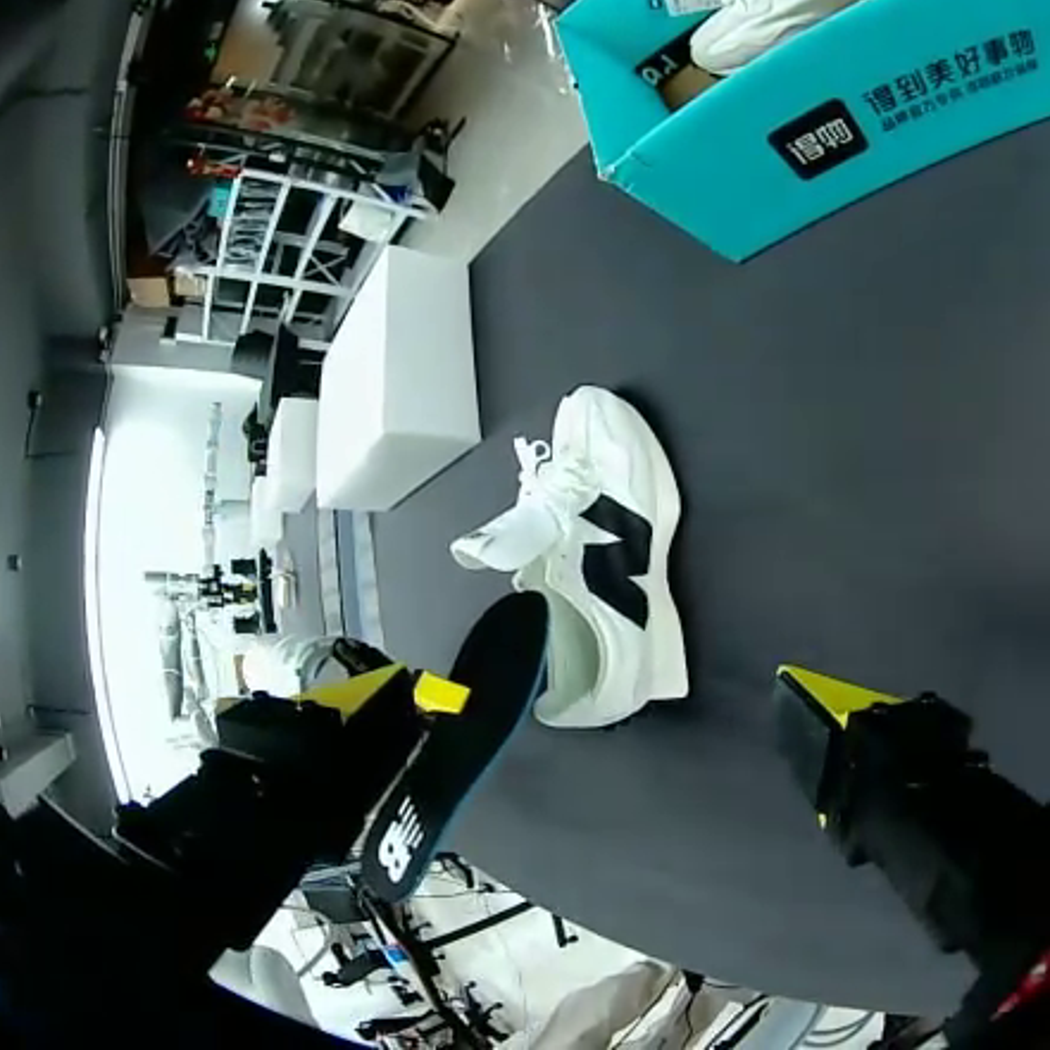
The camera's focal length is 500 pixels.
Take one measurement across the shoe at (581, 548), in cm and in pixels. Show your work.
True span ≈ 24.5 cm
Opposite edges: (527, 441), (658, 698)
Span in the image = √((658 - 527)² + (698 - 441)²) = 288 px
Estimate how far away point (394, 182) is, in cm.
264.8
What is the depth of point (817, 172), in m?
0.266
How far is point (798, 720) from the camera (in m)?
0.092
